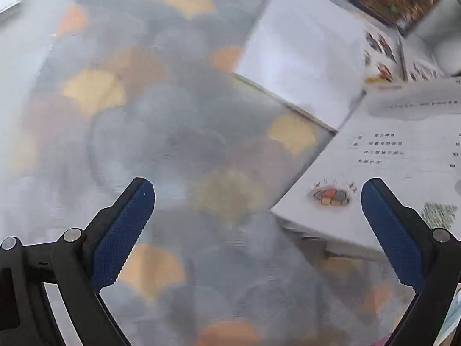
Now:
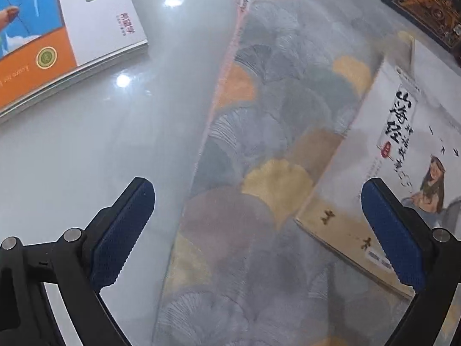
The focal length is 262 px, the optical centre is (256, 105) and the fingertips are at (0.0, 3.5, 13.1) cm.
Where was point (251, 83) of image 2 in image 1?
[85, 17]
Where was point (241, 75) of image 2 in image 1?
[78, 13]
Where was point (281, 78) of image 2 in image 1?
[110, 11]
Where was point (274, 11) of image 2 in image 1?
out of view
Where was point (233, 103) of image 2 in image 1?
[68, 33]
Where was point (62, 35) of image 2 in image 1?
out of view
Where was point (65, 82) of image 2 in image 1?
out of view
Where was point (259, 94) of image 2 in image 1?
[88, 24]
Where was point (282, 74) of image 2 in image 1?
[112, 9]
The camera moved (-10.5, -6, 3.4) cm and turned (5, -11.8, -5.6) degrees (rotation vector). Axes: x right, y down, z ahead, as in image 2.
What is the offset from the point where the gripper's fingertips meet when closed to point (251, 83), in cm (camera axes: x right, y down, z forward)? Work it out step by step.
Same point in image 1: (85, 17)
Lens distortion: too large to triangulate
Estimated depth ~ 19.8 cm
Right of the camera = (x - centre x) * depth / focal length = (251 - 256) * 19.8 / 262 = -0.4 cm
Down from the camera = (y - centre y) * depth / focal length = (83 - 105) * 19.8 / 262 = -1.7 cm
Offset = (right, down, depth) - fingertips = (-0.4, -1.7, 19.8) - (0.0, 3.5, 13.1) = (-0.4, -5.2, 6.7) cm
Would the fingertips close on that exact spot? no
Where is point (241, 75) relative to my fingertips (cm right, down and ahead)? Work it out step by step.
Same point in image 1: (78, 13)
Lens distortion: too large to triangulate
Estimated depth ~ 19.9 cm
Right of the camera = (x - centre x) * depth / focal length = (241 - 256) * 19.9 / 262 = -1.1 cm
Down from the camera = (y - centre y) * depth / focal length = (75 - 105) * 19.9 / 262 = -2.3 cm
Offset = (right, down, depth) - fingertips = (-1.1, -2.3, 19.9) - (0.0, 3.5, 13.1) = (-1.1, -5.8, 6.8) cm
Would the fingertips close on that exact spot? no
